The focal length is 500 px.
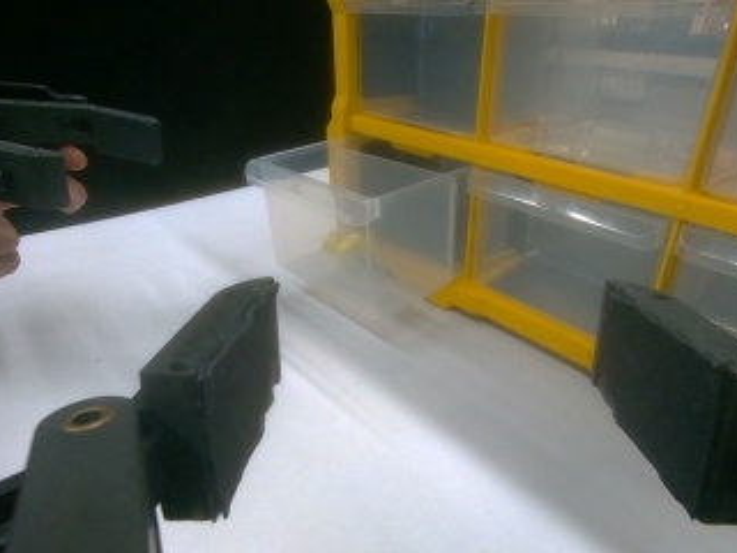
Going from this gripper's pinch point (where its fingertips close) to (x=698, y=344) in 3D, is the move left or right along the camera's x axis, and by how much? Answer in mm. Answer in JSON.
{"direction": "right", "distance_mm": 34}

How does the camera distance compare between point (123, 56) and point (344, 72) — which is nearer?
point (344, 72)

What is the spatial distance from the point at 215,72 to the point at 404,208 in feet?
1.217

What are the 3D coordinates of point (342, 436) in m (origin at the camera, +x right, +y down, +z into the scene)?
(-0.013, 0.082, 0.255)

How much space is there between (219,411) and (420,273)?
0.251m

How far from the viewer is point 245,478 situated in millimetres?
234

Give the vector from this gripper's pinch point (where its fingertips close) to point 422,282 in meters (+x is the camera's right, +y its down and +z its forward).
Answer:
(0.021, -0.005, 0.207)

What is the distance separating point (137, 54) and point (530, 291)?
440 millimetres

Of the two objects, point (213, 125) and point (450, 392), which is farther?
point (213, 125)

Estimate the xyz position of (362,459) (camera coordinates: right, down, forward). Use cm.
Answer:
(-0.3, 8.9, 24.2)

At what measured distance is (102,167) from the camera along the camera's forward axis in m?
0.513

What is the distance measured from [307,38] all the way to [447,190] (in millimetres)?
389

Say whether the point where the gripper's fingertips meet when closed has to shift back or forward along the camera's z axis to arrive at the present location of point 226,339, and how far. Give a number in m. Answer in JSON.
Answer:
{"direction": "back", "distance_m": 0.038}

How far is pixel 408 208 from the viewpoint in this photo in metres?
0.283

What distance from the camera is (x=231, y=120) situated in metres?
0.574

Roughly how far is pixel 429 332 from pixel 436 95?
155 mm

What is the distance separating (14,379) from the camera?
0.303 meters

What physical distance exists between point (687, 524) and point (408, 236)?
0.193 m

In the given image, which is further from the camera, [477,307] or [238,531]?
[477,307]

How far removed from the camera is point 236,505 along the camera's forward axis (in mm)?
221

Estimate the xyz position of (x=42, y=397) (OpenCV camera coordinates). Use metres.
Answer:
(-0.184, 0.068, 0.288)

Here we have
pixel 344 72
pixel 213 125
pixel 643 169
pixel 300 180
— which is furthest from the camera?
pixel 213 125

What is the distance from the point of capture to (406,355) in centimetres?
31.1

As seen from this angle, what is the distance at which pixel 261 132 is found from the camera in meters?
0.602

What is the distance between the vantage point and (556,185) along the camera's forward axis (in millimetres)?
265

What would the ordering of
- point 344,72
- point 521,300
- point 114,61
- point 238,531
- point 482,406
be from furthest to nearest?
point 114,61 > point 344,72 > point 521,300 > point 482,406 > point 238,531

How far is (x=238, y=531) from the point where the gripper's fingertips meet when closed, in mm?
156
